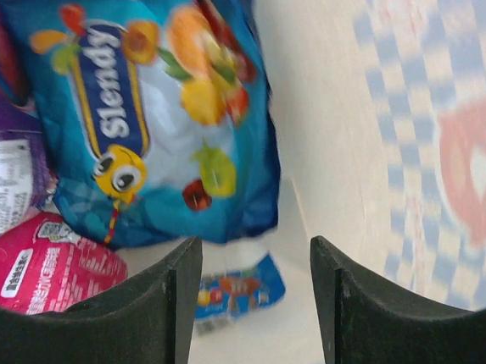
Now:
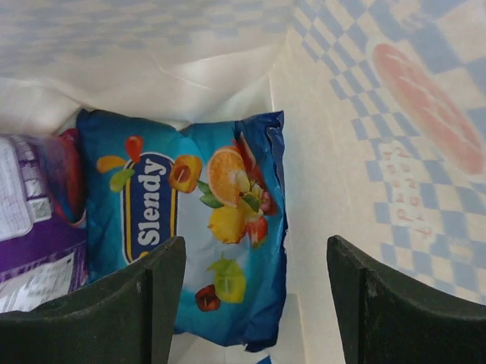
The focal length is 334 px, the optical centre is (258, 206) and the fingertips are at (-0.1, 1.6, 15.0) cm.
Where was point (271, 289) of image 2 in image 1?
[263, 167]
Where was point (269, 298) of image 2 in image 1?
[262, 177]
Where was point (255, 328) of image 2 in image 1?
[253, 214]
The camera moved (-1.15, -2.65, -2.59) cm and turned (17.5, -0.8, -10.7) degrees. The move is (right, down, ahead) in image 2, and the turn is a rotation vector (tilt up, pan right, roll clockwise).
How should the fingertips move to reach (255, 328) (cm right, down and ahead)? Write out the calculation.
Same point in image 1: (253, 214)
Lens distortion: small
Corrected for the turn = (253, 214) rotated by (-17.5, 0.8, 10.7) degrees = (246, 319)
Disparity in x = 246 - 255 = -9 px, too small to triangulate
Depth by eye ≈ 27.6 cm
Right of the camera = (x - centre x) × depth / focal length = (255 - 258) × 27.6 / 334 = -0.2 cm
Down from the camera = (y - centre y) × depth / focal length = (328 - 206) × 27.6 / 334 = 10.1 cm
Offset = (right, down, depth) - fingertips = (-0.2, 10.1, 27.6) - (-0.1, 1.6, 15.0) = (-0.1, 8.5, 12.6) cm
Would closing now pinch that exact spot? no
